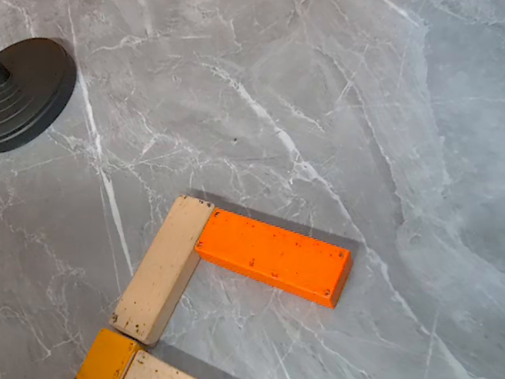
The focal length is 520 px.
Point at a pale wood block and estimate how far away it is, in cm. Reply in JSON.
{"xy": [164, 273], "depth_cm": 31.1}
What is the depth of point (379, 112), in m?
0.33
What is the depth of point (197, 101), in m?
0.39
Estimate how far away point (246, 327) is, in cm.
29.4
